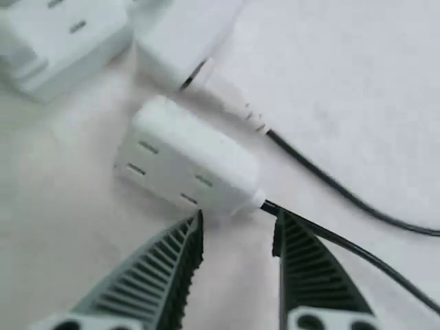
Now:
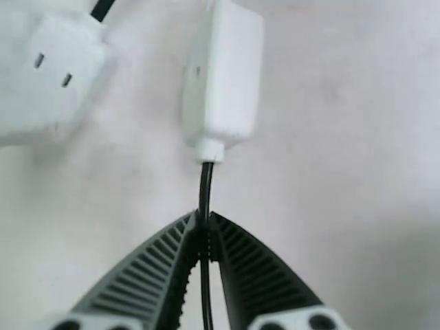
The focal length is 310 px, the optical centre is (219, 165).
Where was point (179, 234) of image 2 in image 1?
on the gripper
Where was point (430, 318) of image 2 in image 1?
out of view
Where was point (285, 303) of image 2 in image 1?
on the gripper
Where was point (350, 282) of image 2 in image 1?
out of view
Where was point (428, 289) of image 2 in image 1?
out of view
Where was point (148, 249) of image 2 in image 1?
on the gripper
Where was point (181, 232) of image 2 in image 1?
on the gripper
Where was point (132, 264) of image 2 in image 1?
on the gripper
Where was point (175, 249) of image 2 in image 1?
on the gripper
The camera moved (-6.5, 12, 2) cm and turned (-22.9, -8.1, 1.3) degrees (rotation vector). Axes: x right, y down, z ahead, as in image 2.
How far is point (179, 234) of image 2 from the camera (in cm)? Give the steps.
Same point in image 1: it moves with the camera, so can't triangulate
Depth ~ 11.1 cm
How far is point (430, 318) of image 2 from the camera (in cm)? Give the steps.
Same point in image 1: out of view, so can't triangulate
Depth ~ 19.7 cm
